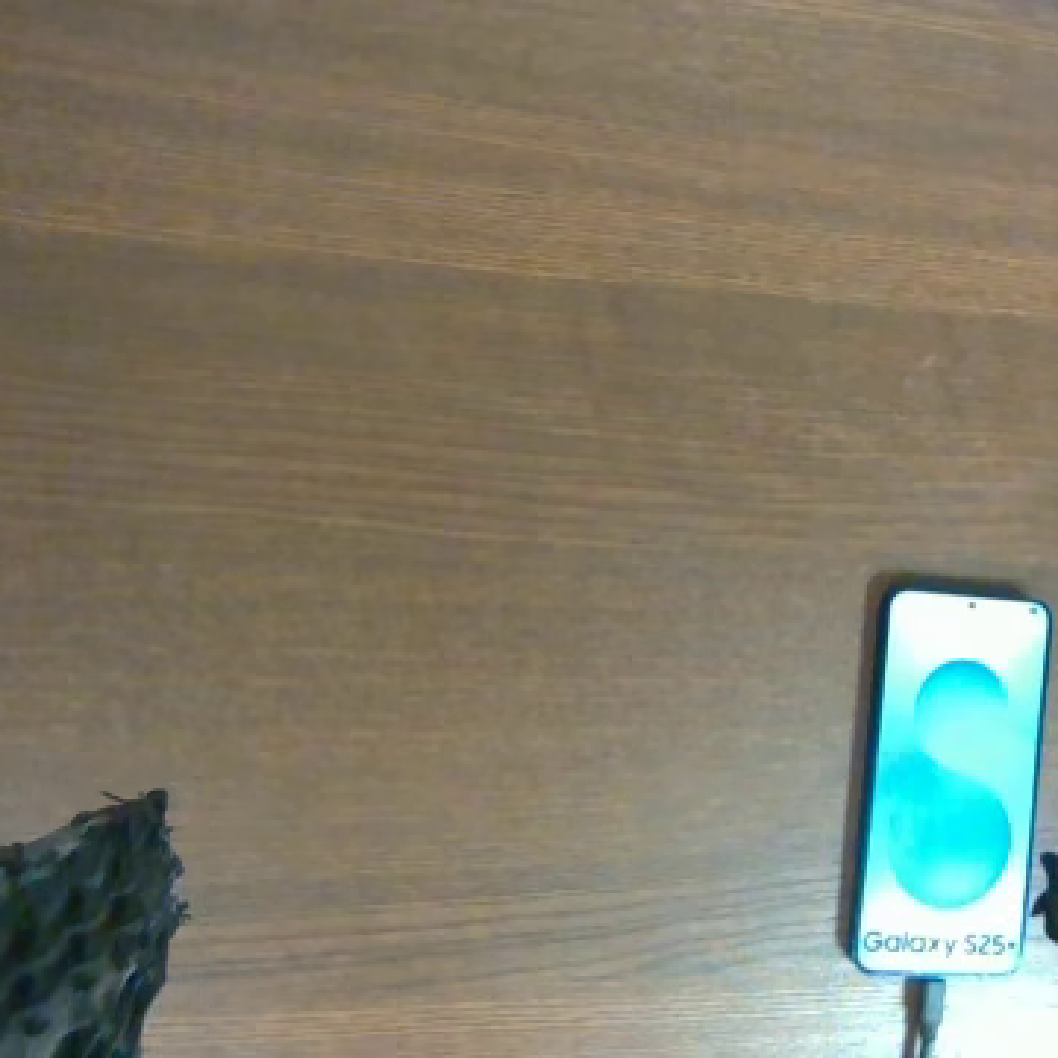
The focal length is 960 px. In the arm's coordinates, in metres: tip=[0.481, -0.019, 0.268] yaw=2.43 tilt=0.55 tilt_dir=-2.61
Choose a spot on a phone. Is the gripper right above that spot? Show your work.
Phone: pixel (962, 650)
Going straight down, the gripper lands at: (490, 663)
Gap right in the picture ≈ 0.194 m
Gap up in the picture ≈ 0.005 m
Picture right, in the arm's axes = (cos(yaw), sin(yaw)) = (cos(2.43), sin(2.43)) = (-0.757, 0.653)
Picture up, in the arm's axes = (-sin(yaw), cos(yaw)) = (-0.653, -0.757)
Move = gap right × picture right + gap up × picture up = 0.194 × (-0.757, 0.653) + 0.005 × (-0.653, -0.757) = (-0.150, 0.123) m
Target = tip + move = (0.481, -0.019) + (-0.150, 0.123) = (0.331, 0.104) m
Length of the move = √((-0.150)² + 0.123²) = 0.194 m
Lined up (within 0.02 m)? 0.194 ≥ 0.02, so no
